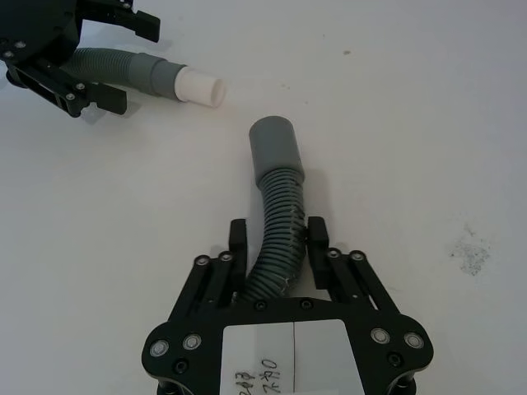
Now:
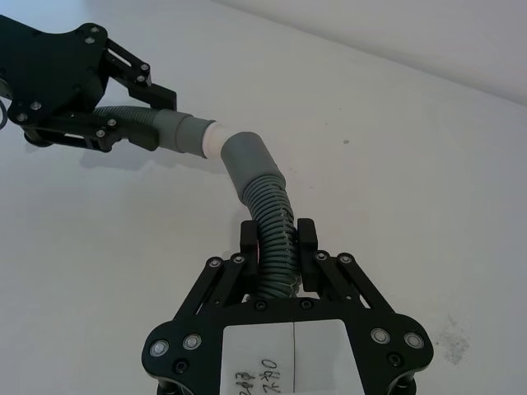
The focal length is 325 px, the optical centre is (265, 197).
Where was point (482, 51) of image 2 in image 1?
out of view
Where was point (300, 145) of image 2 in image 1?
[294, 60]
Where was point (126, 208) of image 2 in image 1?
[107, 140]
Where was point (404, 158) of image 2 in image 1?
[413, 64]
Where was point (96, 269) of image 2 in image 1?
[79, 203]
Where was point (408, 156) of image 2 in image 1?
[417, 62]
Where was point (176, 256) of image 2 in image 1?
[162, 184]
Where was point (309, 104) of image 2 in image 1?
[303, 16]
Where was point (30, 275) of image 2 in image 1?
[12, 213]
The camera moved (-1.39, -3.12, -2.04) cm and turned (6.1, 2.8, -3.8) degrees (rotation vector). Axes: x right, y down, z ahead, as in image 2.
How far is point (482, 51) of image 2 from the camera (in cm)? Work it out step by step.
Same point in image 1: out of view, so can't triangulate
Estimated depth ≈ 32.6 cm
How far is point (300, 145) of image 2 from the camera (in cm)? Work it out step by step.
Same point in image 1: (294, 60)
Lens distortion: small
Corrected for the turn = (294, 60) rotated by (-6.1, -2.8, 3.8) degrees = (285, 101)
Shift in y = 101 - 145 = -44 px
Pixels from centre = 101 - 197 = -96 px
Depth = (focal length × move down - pixels from centre × move ahead) / shift = (325 × (-3.12) - (-96) × (-2.04)) / (-44) = (-1014 - 195.84) / (-44) = -1209.84 / (-44) = 27.5 cm
